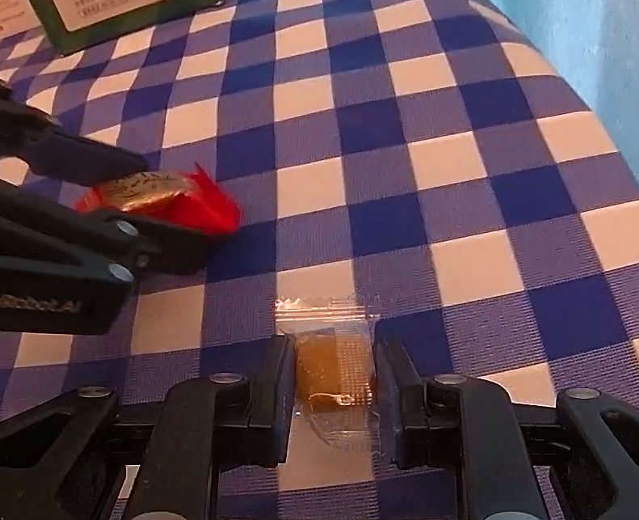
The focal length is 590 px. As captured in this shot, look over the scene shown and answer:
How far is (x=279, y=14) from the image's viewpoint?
1.106 ft

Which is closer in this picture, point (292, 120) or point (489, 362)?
point (489, 362)

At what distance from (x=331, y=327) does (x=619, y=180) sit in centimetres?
13.6

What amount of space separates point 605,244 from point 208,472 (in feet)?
0.558

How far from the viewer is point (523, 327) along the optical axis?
0.184 meters

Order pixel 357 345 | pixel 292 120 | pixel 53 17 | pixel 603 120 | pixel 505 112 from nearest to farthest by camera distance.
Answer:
pixel 357 345
pixel 505 112
pixel 292 120
pixel 53 17
pixel 603 120

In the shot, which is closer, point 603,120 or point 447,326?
point 447,326

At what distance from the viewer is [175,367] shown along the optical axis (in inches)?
8.08

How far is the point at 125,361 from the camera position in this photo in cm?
21.2

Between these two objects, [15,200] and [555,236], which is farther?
[555,236]

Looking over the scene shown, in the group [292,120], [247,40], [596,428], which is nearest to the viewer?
[596,428]

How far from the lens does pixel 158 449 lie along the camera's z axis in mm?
75

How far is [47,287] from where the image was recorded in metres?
0.134

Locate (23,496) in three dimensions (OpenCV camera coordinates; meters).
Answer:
(-0.034, 0.028, 0.061)

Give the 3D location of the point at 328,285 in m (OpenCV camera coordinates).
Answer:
(0.003, 0.009, 0.213)

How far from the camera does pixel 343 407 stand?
0.133m

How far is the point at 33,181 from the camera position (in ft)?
0.948

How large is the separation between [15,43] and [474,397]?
0.472 m

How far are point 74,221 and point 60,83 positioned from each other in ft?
0.762

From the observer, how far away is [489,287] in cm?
19.6

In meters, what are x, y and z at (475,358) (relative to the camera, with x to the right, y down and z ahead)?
(0.048, 0.031, 0.182)

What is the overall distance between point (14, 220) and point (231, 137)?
0.467 ft

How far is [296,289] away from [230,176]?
0.228 ft
